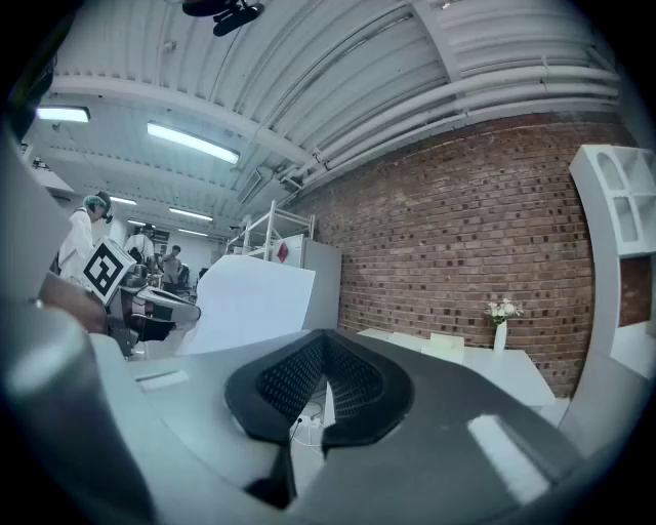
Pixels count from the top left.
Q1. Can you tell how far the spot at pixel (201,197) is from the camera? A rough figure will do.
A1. Roughly 3.19 m

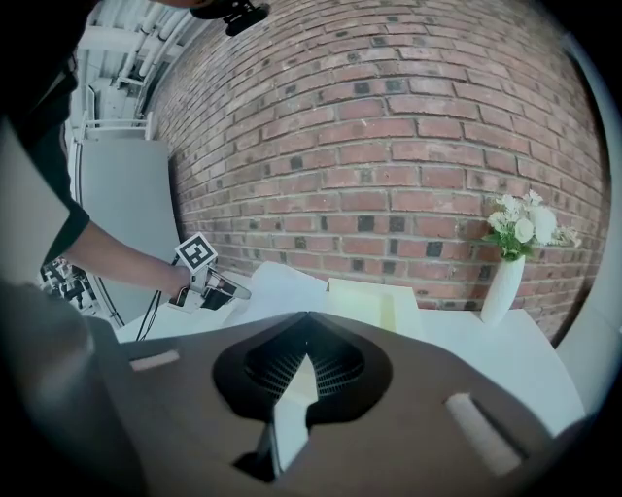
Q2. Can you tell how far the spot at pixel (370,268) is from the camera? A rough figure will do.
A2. Roughly 0.39 m

